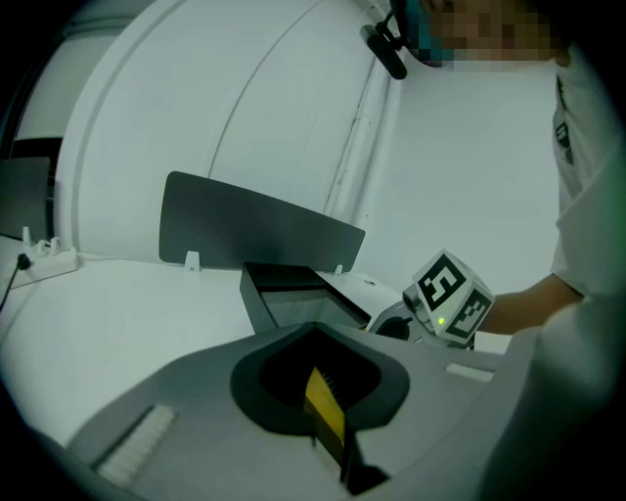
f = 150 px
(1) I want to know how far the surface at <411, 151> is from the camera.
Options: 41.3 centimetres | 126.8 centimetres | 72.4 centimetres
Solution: 72.4 centimetres
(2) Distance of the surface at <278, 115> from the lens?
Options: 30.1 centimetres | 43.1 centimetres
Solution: 43.1 centimetres
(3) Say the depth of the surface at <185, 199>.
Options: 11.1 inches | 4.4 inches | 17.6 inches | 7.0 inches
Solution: 11.1 inches
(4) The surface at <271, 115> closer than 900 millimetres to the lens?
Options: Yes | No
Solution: Yes
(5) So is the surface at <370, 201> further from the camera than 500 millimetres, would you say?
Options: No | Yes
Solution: Yes
